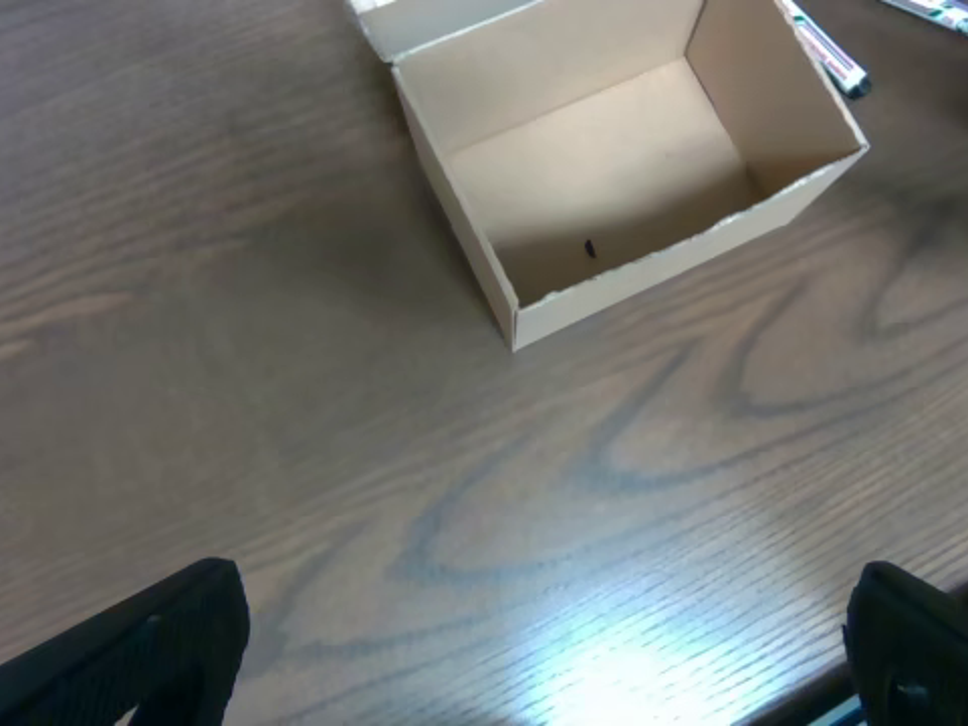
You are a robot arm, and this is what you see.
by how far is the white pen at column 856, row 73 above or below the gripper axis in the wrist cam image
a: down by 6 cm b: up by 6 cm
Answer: b
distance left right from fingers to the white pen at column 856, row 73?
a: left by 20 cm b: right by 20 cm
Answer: b
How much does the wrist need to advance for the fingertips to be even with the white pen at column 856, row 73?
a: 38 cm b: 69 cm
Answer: a
